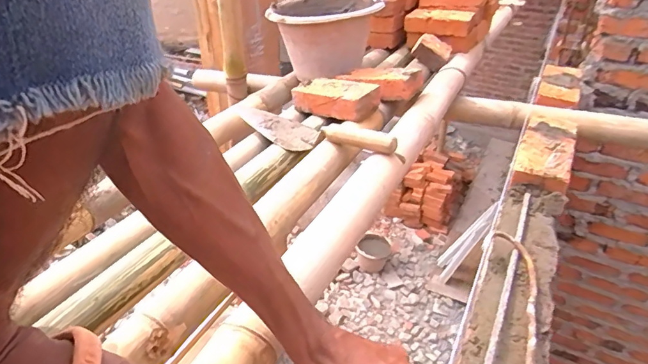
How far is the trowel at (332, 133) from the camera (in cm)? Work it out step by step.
Edges: (244, 122), (396, 143)
True size ≈ 26.6 cm
Size in pixels = √((396 - 244)² + (143 - 122)²) = 153 px
Focal length ≈ 440 px
Distance from the camera = focal length × true size / size in pixels = 440 × 26.6 / 153 = 76.5 cm
